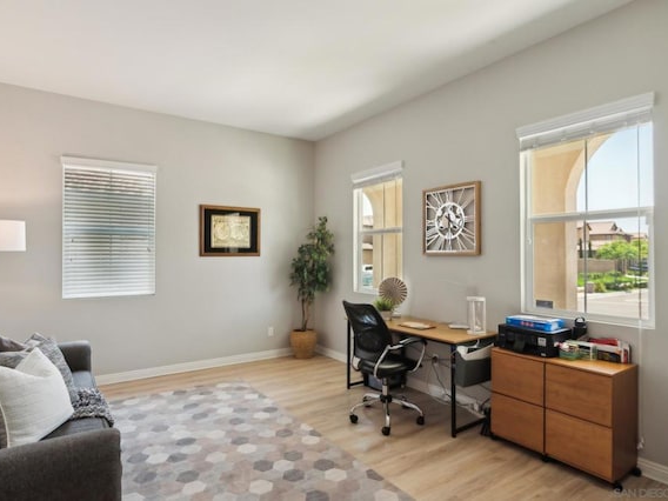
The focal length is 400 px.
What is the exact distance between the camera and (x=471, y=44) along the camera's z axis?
2965mm

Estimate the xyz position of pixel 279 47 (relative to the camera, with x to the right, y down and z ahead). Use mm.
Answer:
(-410, -1513, 3002)

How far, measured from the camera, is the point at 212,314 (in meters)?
4.69

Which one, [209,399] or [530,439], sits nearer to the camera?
[530,439]

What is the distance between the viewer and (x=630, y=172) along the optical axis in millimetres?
2573

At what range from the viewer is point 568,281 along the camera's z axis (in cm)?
289

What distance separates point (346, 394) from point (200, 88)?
124 inches

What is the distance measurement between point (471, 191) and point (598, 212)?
3.18 feet

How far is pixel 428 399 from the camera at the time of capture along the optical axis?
3.68 m

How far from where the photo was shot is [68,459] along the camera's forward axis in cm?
143

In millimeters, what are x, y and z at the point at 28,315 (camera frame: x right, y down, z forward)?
(-2855, 610, 3714)

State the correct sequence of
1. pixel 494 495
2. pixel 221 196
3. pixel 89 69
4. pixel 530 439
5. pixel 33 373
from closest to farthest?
1. pixel 33 373
2. pixel 494 495
3. pixel 530 439
4. pixel 89 69
5. pixel 221 196

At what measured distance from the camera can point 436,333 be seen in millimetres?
3184

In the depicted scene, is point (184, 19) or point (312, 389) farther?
point (312, 389)

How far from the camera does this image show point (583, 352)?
8.43ft

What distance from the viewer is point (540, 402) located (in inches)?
101

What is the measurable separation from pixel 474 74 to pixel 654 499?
311 cm

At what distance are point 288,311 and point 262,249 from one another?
88 centimetres

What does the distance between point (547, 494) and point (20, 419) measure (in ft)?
8.48

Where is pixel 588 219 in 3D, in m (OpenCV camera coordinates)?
(1.73, -0.21, 2.78)

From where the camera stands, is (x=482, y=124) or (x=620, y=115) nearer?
(x=620, y=115)

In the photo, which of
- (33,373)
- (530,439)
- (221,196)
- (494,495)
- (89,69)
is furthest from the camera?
(221,196)

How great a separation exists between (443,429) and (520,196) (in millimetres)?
1843
